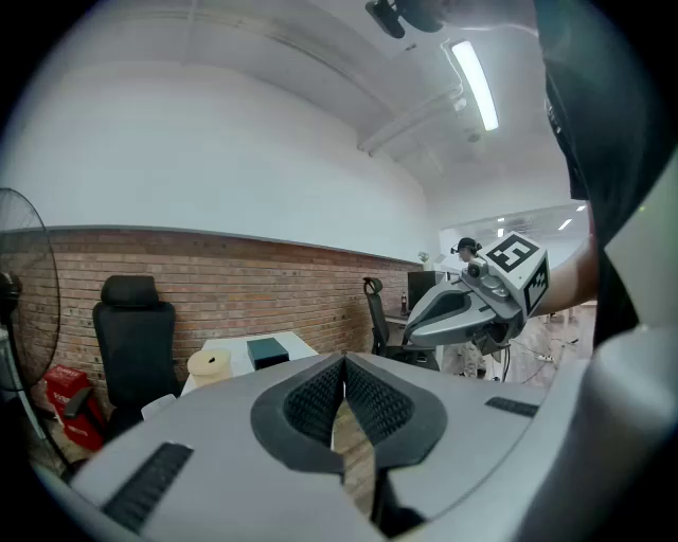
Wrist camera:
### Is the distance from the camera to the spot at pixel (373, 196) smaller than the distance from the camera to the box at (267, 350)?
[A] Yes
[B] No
[B]

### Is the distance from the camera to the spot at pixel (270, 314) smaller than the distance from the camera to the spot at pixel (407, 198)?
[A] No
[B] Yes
[B]

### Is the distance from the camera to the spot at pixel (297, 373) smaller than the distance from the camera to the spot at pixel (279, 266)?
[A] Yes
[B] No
[A]

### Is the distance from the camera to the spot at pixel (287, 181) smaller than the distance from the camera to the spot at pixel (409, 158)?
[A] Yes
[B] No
[A]

